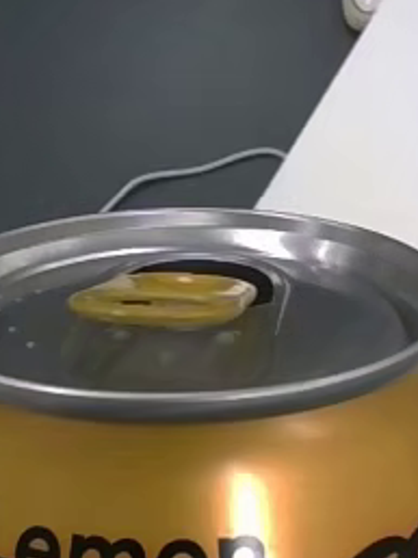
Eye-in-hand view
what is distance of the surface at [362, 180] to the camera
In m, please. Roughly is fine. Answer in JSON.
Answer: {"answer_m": 0.54}
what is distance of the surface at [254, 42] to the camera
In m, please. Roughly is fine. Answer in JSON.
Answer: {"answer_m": 1.51}
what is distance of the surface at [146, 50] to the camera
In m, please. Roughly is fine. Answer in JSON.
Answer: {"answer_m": 1.51}
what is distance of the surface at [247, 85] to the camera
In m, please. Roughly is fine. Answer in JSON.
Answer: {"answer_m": 1.48}
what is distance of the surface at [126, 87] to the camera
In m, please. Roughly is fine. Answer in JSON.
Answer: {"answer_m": 1.48}
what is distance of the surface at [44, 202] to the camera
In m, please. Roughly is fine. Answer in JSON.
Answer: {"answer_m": 1.41}
